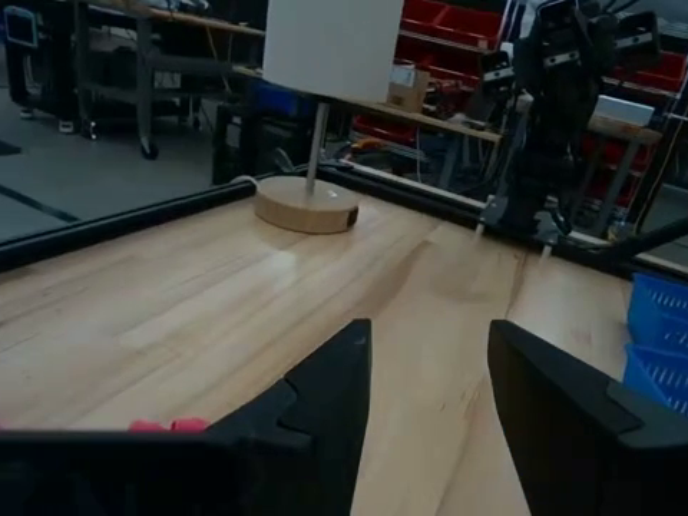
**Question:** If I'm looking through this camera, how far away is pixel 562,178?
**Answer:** 2.2 ft

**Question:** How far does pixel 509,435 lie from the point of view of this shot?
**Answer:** 0.3 ft

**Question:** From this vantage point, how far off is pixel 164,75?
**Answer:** 12.6 ft

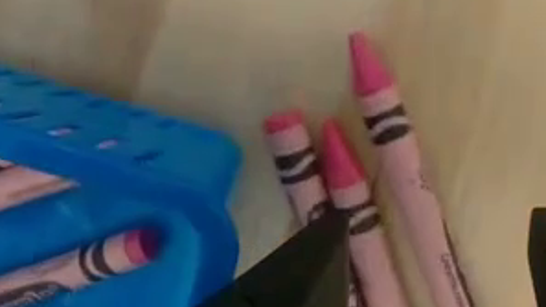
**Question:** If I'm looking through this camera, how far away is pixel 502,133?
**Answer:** 0.4 ft

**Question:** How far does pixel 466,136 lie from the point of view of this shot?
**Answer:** 0.4 ft

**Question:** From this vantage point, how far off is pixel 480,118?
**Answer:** 0.4 ft

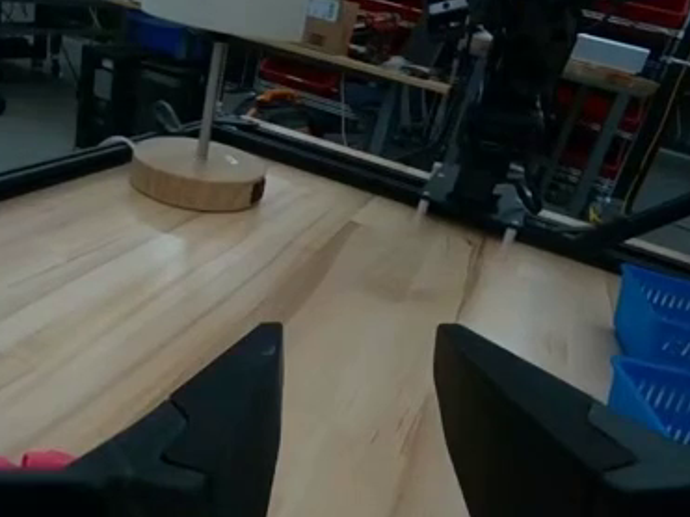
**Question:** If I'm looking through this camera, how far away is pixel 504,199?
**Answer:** 2.5 ft

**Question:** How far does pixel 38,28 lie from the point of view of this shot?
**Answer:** 11.6 ft

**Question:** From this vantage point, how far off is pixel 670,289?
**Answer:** 1.8 ft

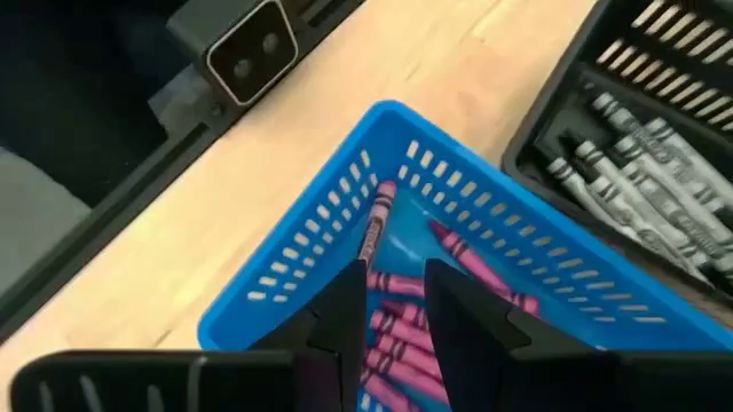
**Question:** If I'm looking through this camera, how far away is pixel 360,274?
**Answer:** 0.3 ft

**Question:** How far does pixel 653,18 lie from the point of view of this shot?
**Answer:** 0.5 ft

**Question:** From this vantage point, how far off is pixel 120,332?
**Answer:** 0.6 ft

